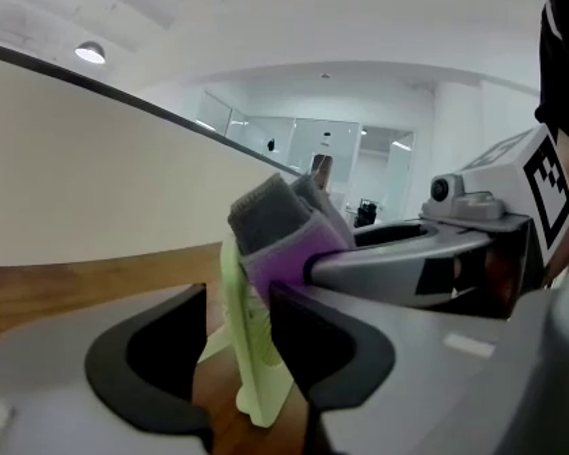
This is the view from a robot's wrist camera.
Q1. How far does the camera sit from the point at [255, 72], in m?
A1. 2.057 meters

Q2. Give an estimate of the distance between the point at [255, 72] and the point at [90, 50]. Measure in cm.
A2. 265.0 centimeters

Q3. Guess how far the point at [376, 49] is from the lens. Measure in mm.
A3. 1434 millimeters

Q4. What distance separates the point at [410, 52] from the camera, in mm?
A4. 1334 millimeters

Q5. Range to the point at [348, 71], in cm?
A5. 172.9 centimeters

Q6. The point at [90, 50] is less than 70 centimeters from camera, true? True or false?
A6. false

